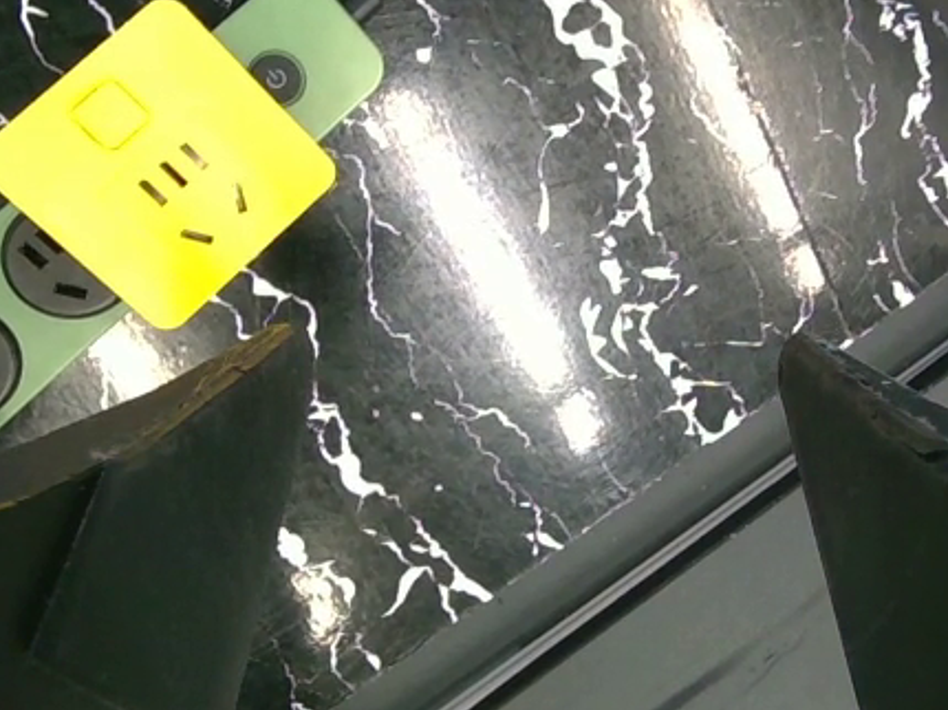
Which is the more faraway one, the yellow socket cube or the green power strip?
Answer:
the green power strip
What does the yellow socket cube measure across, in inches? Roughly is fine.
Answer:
2 inches
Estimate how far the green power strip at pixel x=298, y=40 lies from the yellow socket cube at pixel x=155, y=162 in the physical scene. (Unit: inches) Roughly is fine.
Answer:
3 inches
